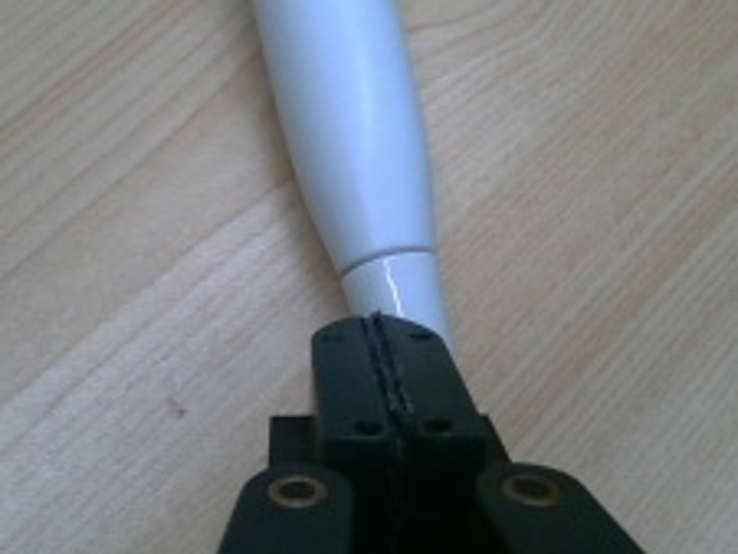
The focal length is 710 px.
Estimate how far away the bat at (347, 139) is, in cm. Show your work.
True size ≈ 2.4 cm
Edge pixels: (290, 153), (421, 122)
Size in the image = √((421 − 290)² + (153 − 122)²) = 135 px
Distance = focal length × true size / size in the image = 710 × 2.4 / 135 = 12.6 cm
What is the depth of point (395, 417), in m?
0.08
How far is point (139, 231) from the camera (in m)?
0.13
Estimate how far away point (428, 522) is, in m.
0.08
